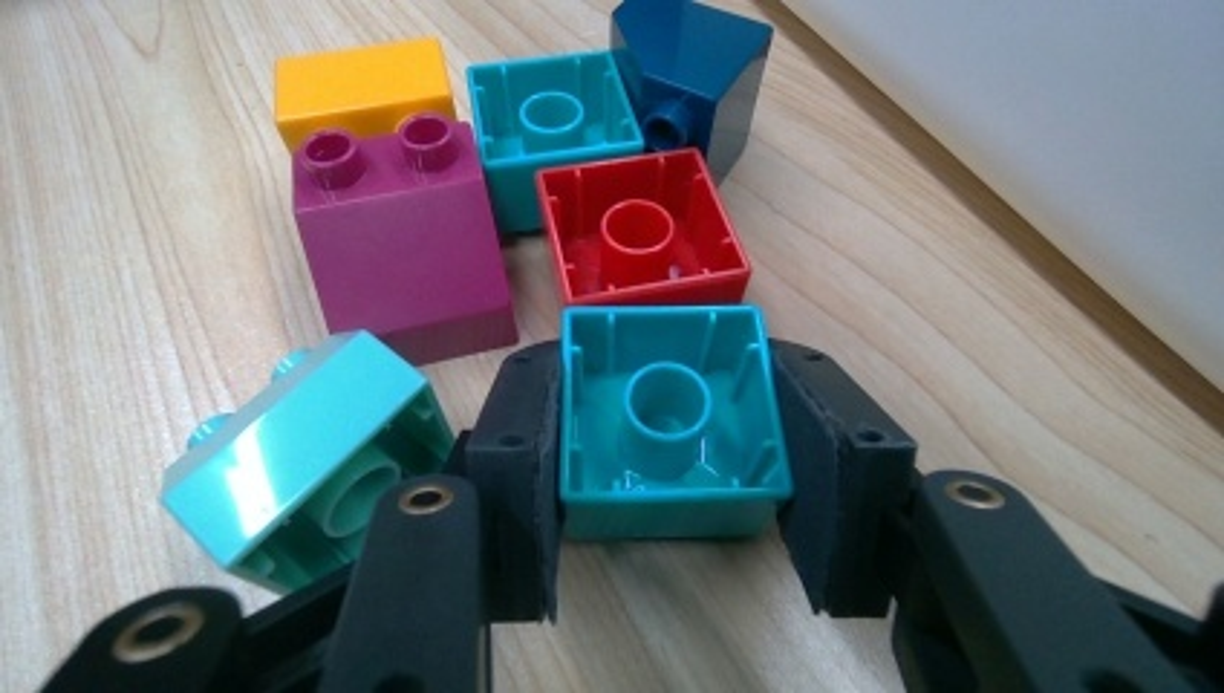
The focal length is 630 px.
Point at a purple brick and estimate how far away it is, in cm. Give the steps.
Pixel: (394, 212)
Edges: (376, 136), (427, 362)
Apparent size = √((427 - 376)² + (362 - 136)²) = 232 px
Real size ≈ 4.1 cm
Depth = focal length · real size / apparent size = 630 · 4.1 / 232 = 11.1 cm
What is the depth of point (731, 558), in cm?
10.2
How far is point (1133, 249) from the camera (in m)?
0.112
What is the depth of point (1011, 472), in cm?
11.1
